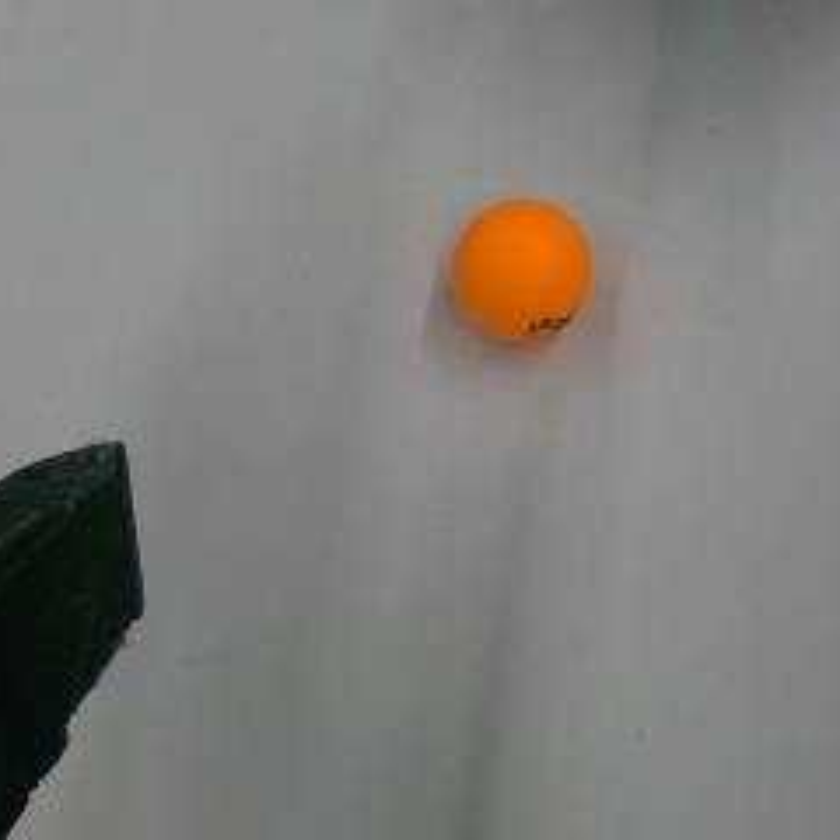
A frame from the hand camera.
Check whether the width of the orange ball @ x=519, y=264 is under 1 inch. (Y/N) N
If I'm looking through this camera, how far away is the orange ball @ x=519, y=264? 8.0 inches or so.
